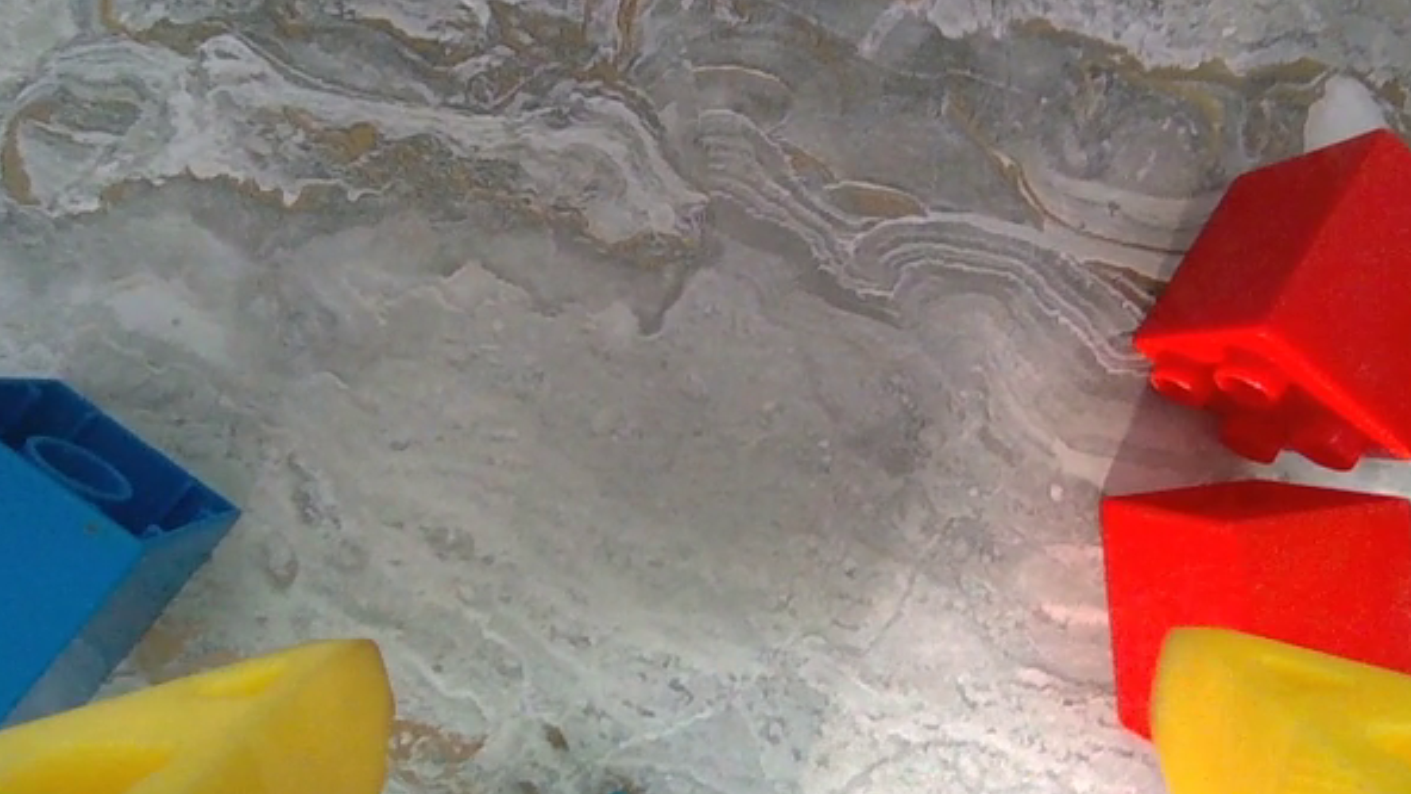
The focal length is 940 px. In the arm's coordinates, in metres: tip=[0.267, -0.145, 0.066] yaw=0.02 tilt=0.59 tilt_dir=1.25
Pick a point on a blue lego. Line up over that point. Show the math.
Blue lego: pixel (98, 525)
Where the gripper would land: (693, 598)
Error right in the image ≈ -0.070 m
Error up in the image ≈ 0.015 m
Image right, in the arm's axes = (cos(yaw), sin(yaw)) = (cos(0.02), sin(0.02)) = (1.000, 0.020)
Image up, in the arm's axes = (-sin(yaw), cos(yaw)) = (-0.020, 1.000)
Move = error right × image right + error up × image up = -0.070 × (1.000, 0.020) + 0.015 × (-0.020, 1.000) = (-0.070, 0.014) m
Goal = tip + move = (0.267, -0.145) + (-0.070, 0.014) = (0.197, -0.131) m
Length of the move = √((-0.070)² + 0.014²) = 0.071 m
Lined up before the move (within 0.02 m)? 0.071 ≥ 0.02, so no
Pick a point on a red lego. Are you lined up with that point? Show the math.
Red lego: pixel (1326, 311)
Where the gripper would land: (693, 598)
Error right in the image ≈ 0.086 m
Error up in the image ≈ 0.042 m
Image right, in the arm's axes = (cos(yaw), sin(yaw)) = (cos(0.02), sin(0.02)) = (1.000, 0.020)
Image up, in the arm's axes = (-sin(yaw), cos(yaw)) = (-0.020, 1.000)
Move = error right × image right + error up × image up = 0.086 × (1.000, 0.020) + 0.042 × (-0.020, 1.000) = (0.085, 0.044) m
Goal = tip + move = (0.267, -0.145) + (0.085, 0.044) = (0.352, -0.101) m
Length of the move = √(0.085² + 0.044²) = 0.096 m
Lined up (within 0.02 m)? 0.096 ≥ 0.02, so no
